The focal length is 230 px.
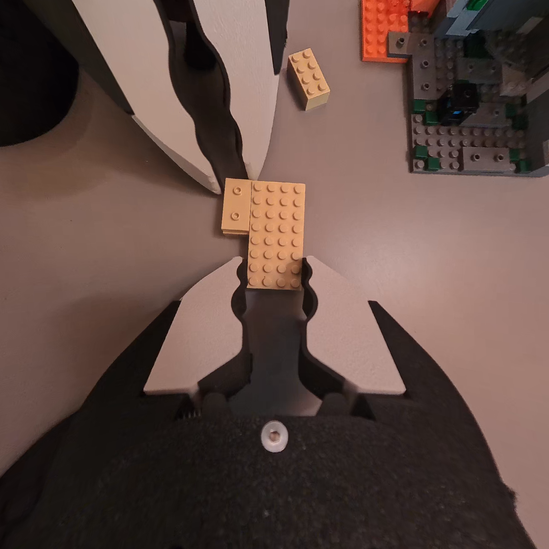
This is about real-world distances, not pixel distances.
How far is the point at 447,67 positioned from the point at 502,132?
0.193 ft

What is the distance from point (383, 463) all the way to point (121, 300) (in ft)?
0.501

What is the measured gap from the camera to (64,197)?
14.5cm

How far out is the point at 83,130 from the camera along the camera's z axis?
148mm

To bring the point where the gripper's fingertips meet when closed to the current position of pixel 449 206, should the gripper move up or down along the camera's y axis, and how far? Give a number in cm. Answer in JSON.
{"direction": "up", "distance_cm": 3.8}

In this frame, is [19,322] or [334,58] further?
[334,58]

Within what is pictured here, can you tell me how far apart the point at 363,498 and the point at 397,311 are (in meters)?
0.128

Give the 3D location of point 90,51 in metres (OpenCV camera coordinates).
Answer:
(-0.070, -0.085, 0.087)

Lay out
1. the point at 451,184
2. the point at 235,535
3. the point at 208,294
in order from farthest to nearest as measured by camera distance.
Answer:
1. the point at 451,184
2. the point at 208,294
3. the point at 235,535

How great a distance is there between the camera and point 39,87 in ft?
0.444

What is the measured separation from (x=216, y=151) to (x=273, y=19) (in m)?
0.075

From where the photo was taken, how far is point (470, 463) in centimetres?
4.9

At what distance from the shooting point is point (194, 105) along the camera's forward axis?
154mm

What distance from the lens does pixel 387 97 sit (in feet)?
0.529

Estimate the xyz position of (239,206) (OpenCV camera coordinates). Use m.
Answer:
(-0.021, -0.041, 0.138)

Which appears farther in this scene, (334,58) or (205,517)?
(334,58)

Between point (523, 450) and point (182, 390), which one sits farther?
point (523, 450)

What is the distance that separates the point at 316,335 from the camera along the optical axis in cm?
7.8

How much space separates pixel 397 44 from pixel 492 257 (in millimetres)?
159

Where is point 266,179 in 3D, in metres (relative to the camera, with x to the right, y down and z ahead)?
(-0.006, -0.063, 0.153)

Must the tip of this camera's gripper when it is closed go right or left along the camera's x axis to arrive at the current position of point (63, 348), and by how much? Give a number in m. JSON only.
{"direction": "left", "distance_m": 0.127}

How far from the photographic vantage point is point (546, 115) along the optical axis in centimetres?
14.8

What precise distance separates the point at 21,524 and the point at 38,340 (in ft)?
0.290

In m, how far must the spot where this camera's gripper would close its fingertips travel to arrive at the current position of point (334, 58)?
0.150

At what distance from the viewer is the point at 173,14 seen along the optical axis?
0.119 meters

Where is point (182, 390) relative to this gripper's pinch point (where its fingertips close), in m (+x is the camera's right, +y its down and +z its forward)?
(-0.025, 0.040, -0.082)

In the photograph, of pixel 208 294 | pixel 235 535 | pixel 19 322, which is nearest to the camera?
pixel 235 535
